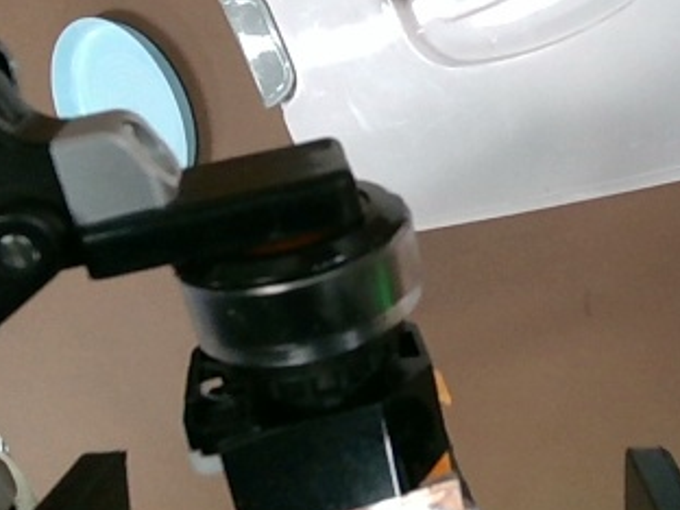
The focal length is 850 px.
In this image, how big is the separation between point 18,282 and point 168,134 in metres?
0.604

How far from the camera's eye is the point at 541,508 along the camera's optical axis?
2.275 feet

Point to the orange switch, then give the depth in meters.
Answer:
[301, 299], 0.183 meters

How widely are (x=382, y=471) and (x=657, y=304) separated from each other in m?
0.395

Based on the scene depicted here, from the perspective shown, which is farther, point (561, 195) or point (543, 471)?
point (543, 471)

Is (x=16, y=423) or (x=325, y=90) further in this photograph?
(x=16, y=423)

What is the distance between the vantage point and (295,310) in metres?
0.184

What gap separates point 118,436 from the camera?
3.638ft

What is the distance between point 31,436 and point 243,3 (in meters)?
0.995

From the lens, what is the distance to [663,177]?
35.6cm

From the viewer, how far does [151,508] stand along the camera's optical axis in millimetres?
1138

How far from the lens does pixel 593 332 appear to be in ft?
1.917

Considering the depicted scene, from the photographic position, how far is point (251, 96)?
2.282 feet

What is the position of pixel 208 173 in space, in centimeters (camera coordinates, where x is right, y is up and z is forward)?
(-3.0, 1.9, 19.9)

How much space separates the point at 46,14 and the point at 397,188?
1.707ft

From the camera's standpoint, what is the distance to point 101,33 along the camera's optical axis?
0.770 metres

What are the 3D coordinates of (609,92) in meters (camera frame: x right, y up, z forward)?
(0.116, 0.070, 0.351)

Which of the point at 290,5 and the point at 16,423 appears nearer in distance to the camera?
the point at 290,5
